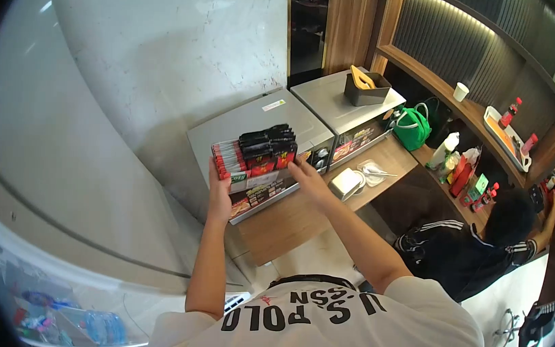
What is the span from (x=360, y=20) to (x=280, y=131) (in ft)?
2.62

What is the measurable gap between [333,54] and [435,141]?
0.83 meters

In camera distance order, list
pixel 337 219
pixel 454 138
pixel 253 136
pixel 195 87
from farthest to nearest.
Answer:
1. pixel 454 138
2. pixel 195 87
3. pixel 253 136
4. pixel 337 219

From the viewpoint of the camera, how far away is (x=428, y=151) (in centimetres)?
104.0

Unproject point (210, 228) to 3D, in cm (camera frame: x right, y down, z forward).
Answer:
(-14.7, 12.3, 43.4)

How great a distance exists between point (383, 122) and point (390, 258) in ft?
2.39

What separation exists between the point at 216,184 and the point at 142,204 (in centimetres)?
35.6

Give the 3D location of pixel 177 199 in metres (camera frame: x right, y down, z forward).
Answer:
(-0.554, 0.147, 1.057)

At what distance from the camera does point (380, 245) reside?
0.39m

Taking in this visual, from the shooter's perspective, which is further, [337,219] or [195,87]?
[195,87]

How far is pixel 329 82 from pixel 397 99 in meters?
0.35

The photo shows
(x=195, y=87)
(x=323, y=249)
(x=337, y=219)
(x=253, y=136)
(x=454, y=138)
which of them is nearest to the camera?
(x=337, y=219)

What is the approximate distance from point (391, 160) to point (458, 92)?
51.4 centimetres

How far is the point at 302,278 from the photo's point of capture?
0.58 meters

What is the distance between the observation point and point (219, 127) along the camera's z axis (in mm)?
2116

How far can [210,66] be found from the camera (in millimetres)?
682

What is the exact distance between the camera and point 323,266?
160.0 centimetres

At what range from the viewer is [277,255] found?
807 mm

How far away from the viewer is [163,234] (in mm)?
555

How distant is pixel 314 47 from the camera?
1643 mm

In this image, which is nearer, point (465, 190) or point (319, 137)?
point (319, 137)

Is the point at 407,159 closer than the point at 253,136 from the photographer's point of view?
No

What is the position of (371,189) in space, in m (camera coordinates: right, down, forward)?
(0.447, 0.079, 0.924)
